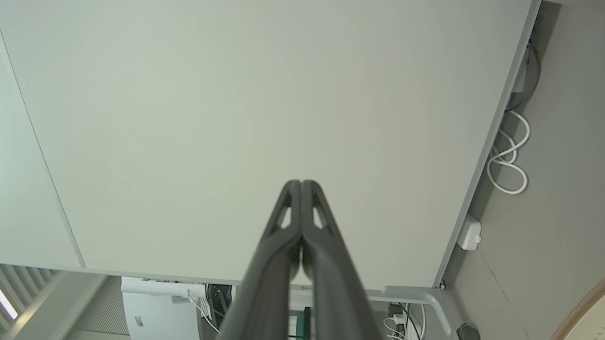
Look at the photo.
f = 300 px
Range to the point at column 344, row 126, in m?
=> 0.719 m
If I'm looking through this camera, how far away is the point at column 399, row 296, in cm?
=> 96.6 cm
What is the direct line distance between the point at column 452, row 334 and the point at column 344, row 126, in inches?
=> 26.7 in
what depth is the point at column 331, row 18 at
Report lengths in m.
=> 0.610 m
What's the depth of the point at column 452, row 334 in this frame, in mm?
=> 843 mm
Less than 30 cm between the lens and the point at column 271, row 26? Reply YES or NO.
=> NO
